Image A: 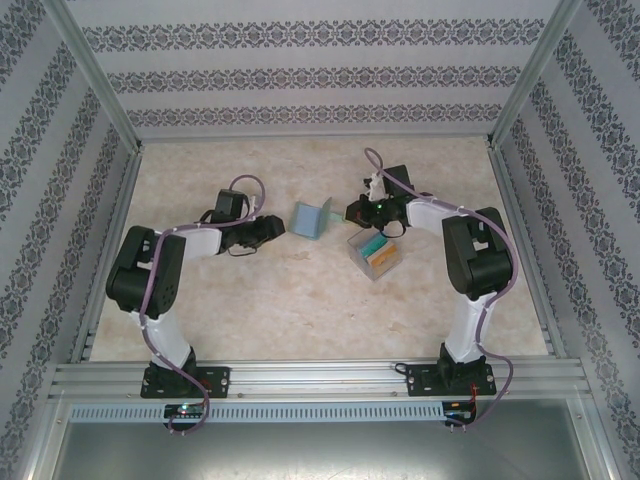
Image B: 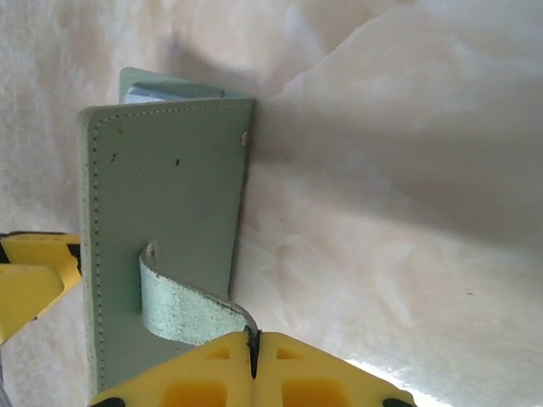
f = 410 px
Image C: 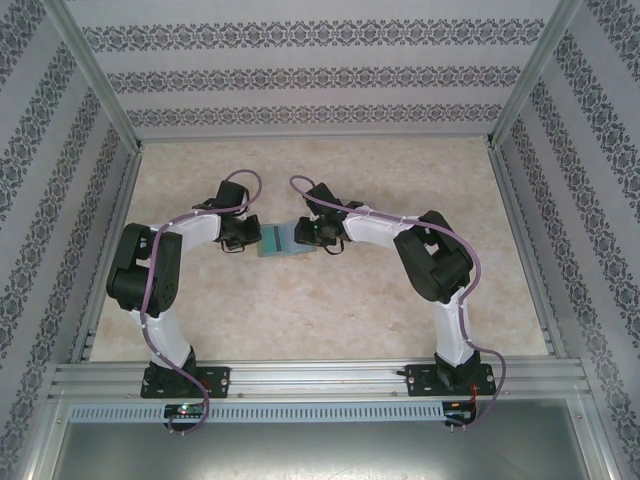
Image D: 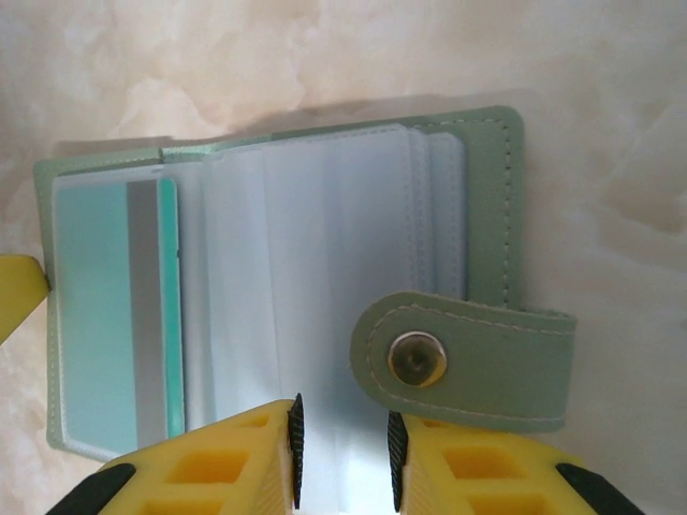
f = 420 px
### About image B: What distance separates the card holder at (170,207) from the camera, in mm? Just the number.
126

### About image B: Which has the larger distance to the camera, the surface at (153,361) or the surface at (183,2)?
surface at (183,2)

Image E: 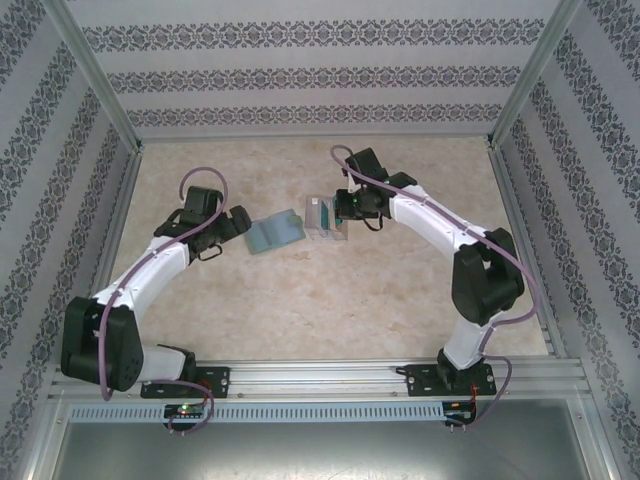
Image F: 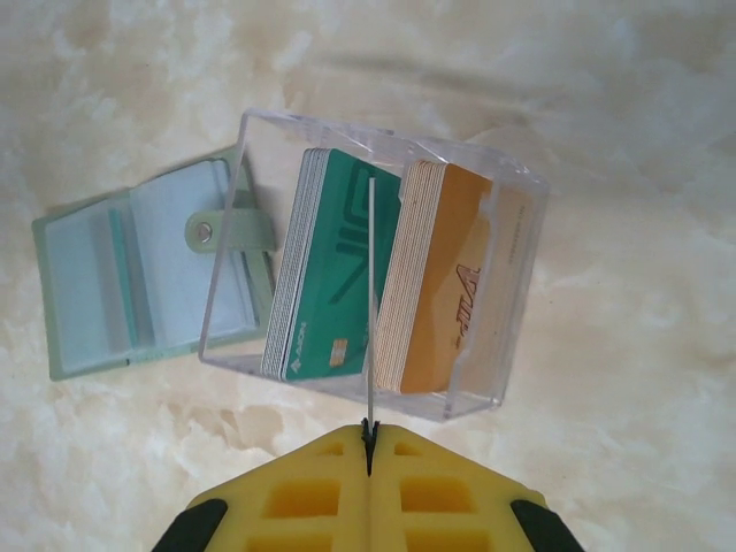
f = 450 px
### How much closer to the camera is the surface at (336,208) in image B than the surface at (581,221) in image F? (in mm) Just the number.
54

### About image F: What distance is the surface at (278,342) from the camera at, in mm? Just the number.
162

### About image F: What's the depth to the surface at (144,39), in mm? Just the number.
275

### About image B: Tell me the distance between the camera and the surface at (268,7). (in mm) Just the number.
154

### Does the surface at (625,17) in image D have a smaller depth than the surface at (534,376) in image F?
Yes.

